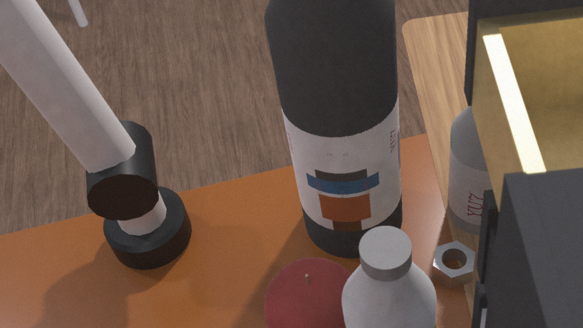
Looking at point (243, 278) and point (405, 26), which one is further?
point (405, 26)

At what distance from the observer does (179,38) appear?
6.912ft

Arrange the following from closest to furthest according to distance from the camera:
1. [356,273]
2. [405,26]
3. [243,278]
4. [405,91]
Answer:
[356,273] → [243,278] → [405,26] → [405,91]

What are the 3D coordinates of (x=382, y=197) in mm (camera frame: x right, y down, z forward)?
(72, 27, 593)

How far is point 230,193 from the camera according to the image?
710 millimetres

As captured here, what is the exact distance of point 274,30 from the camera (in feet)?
1.589

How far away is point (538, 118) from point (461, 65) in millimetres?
414

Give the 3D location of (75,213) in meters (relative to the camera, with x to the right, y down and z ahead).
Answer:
(-0.502, 0.114, 1.731)

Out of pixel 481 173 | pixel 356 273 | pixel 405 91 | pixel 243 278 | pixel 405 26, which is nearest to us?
pixel 356 273

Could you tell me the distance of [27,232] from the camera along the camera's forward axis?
713mm

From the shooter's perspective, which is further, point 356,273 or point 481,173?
point 481,173

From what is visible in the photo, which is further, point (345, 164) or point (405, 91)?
point (405, 91)

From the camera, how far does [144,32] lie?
214.4 centimetres

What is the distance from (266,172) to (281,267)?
111 millimetres

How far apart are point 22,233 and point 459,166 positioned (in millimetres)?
415

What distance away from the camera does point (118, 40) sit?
2.136m

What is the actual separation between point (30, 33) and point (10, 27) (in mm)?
15

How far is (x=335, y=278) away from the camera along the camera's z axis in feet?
1.820

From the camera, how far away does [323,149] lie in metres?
0.541

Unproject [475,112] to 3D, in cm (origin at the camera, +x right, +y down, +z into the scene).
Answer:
(9.5, -2.7, 38.1)

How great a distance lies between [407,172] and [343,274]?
0.555ft

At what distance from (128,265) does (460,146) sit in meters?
0.307

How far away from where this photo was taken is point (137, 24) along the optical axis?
2175 millimetres
